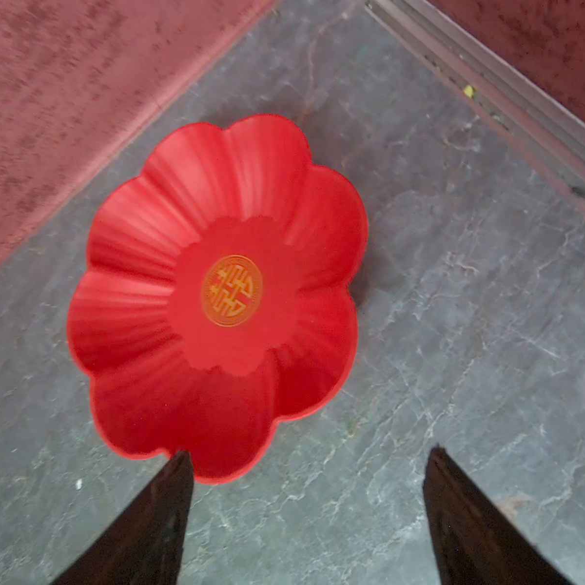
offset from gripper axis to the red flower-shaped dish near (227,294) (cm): 6.4 left and 5.0 down
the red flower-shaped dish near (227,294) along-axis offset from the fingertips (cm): 19.5
